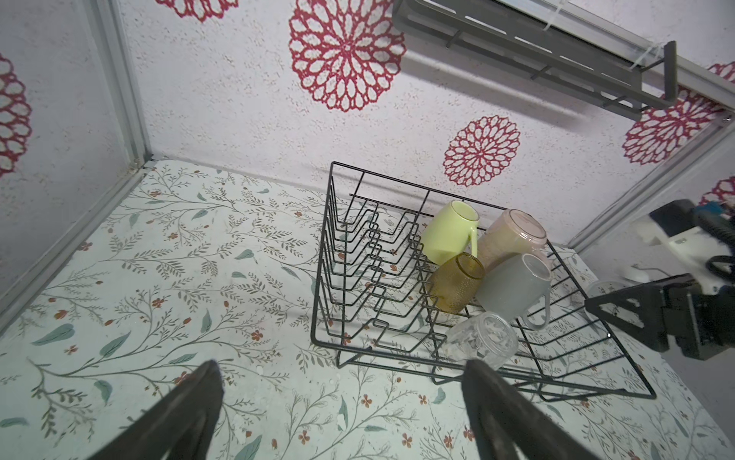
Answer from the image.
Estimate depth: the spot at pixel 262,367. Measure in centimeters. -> 33.0 centimeters.
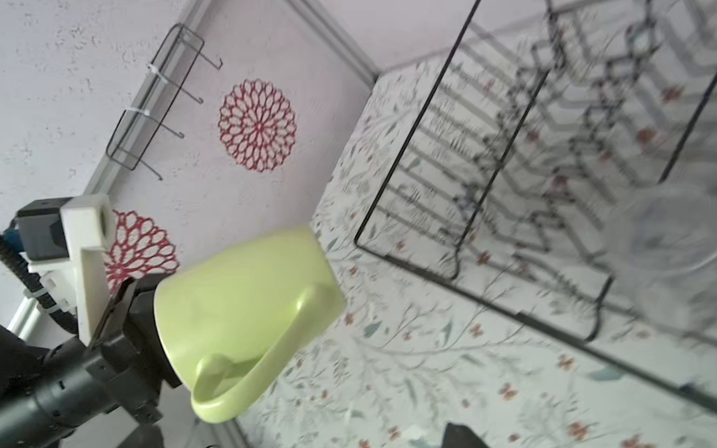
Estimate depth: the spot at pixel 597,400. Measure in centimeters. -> 31.3 centimeters.
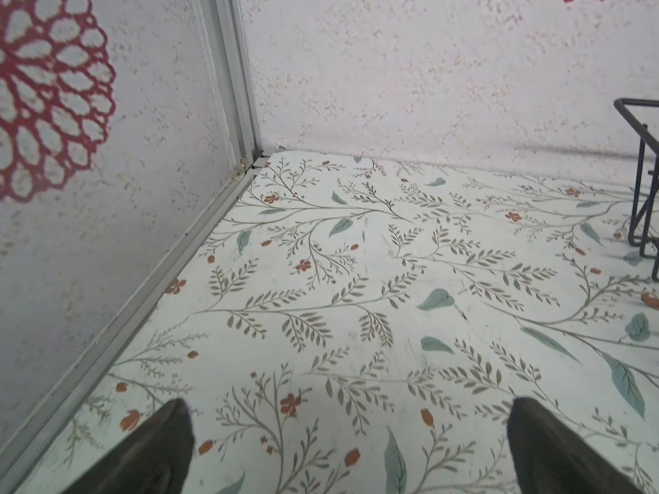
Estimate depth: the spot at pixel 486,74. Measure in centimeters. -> 37.2 centimeters.
